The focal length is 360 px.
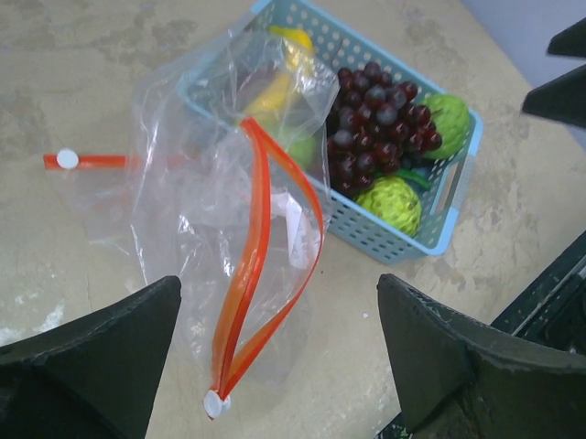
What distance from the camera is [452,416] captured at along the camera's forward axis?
8.0 cm

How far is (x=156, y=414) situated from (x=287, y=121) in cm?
26.8

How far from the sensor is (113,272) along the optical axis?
327mm

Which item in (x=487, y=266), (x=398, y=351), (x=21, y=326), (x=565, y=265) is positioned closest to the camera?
(x=398, y=351)

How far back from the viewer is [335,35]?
1.384ft

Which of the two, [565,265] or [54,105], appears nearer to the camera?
[54,105]

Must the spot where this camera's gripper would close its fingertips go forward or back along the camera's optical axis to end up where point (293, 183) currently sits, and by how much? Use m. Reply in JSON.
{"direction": "forward", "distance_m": 0.134}

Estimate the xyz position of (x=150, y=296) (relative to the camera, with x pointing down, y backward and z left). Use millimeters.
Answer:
(24, -115, 48)

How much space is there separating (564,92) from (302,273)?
0.183 meters

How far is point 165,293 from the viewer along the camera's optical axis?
128 millimetres

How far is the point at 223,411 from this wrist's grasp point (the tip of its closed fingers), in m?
0.109

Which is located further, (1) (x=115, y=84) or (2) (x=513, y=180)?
(2) (x=513, y=180)

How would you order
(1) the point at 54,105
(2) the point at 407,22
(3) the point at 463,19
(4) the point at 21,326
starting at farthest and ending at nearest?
(3) the point at 463,19 > (2) the point at 407,22 > (1) the point at 54,105 > (4) the point at 21,326

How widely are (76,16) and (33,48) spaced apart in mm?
66

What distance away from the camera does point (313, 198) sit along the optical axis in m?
0.278

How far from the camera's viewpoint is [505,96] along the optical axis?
59.6 centimetres

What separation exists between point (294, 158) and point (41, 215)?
24.1 cm

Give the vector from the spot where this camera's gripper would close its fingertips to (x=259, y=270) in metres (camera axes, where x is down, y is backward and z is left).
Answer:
(0.000, -0.037, 0.012)

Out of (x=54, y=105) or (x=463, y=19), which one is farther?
(x=463, y=19)

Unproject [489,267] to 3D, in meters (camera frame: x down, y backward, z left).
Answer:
(0.058, -0.456, -0.247)

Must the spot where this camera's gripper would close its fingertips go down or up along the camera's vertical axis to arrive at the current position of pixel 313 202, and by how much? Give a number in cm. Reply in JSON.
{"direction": "up", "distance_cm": 4.0}

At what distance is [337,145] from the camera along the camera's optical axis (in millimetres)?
349

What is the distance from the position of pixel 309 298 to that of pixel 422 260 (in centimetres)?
15.3

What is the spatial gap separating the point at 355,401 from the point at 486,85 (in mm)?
540

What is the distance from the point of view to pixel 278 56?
281 millimetres

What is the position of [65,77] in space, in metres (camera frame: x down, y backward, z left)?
(-0.157, -0.381, 0.251)

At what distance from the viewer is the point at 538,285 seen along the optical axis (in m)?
0.471
